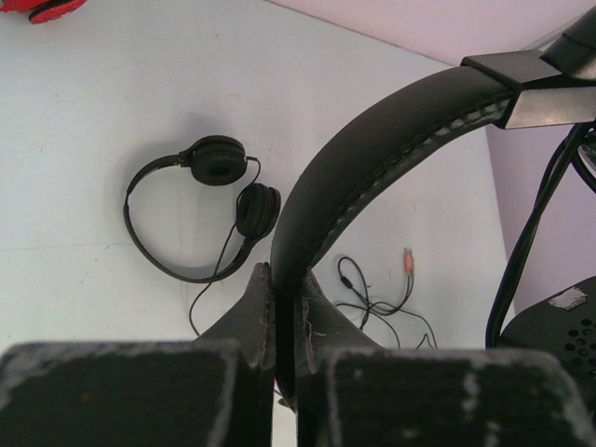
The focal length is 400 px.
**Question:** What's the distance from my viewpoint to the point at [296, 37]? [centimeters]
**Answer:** 64.8

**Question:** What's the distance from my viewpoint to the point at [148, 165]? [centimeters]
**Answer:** 45.6

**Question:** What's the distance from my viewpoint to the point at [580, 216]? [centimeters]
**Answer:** 74.0

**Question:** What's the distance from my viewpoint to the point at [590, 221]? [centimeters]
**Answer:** 72.6

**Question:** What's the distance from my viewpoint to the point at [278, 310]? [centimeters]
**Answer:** 10.2

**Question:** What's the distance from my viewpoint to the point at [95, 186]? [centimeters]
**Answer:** 45.1

